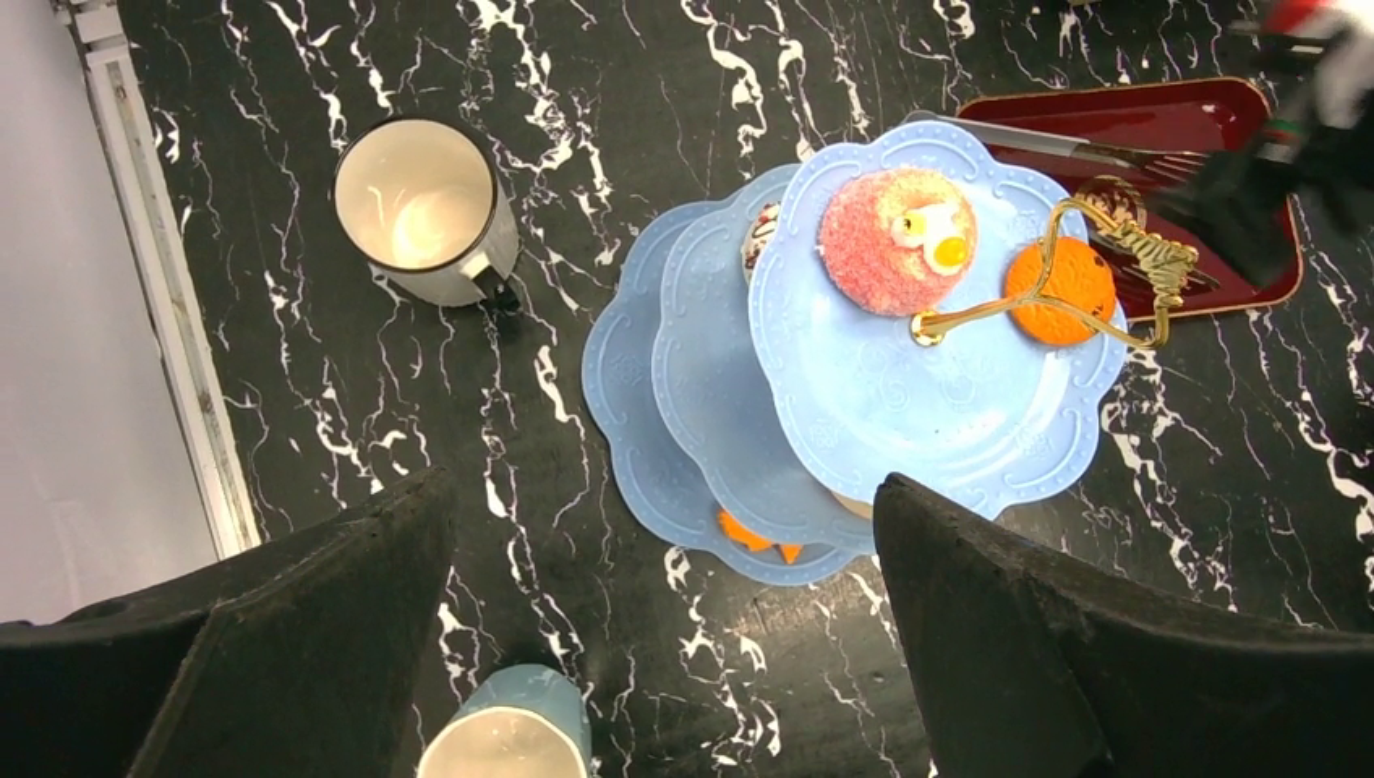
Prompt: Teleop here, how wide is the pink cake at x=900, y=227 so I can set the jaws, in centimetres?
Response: around 5.3 centimetres

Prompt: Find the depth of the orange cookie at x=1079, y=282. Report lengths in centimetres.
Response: around 27.1 centimetres

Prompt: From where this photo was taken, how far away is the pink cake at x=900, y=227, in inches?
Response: around 9.4 inches

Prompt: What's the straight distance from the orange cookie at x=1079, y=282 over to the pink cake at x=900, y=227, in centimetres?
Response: around 8.8 centimetres

